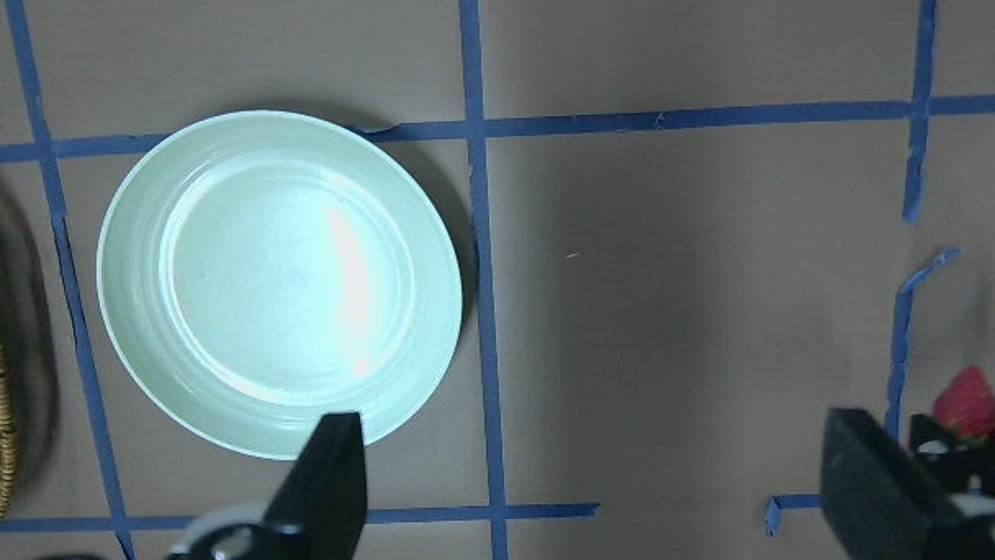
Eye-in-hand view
Operator: From the camera's view, to sweep the strawberry at <966, 410> away from the gripper, do you sweep to the left?
Robot: no
Operator: Would the plate at <282, 280> have to move leftward in the picture to reach its centre?
Robot: no
